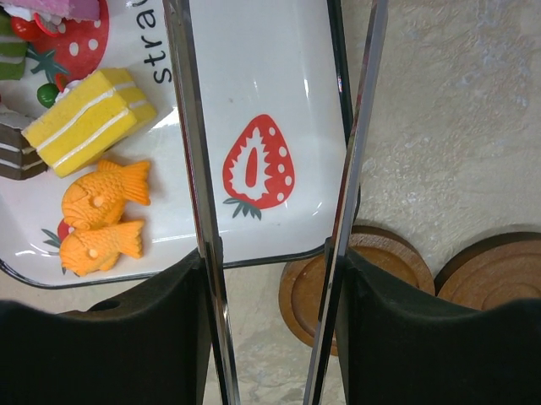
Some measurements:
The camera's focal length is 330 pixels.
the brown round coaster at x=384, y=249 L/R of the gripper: right
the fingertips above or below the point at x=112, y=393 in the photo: above
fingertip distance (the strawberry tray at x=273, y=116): 8.4 cm
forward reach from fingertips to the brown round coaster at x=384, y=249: 3.4 cm
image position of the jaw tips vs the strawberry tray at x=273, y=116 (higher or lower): lower
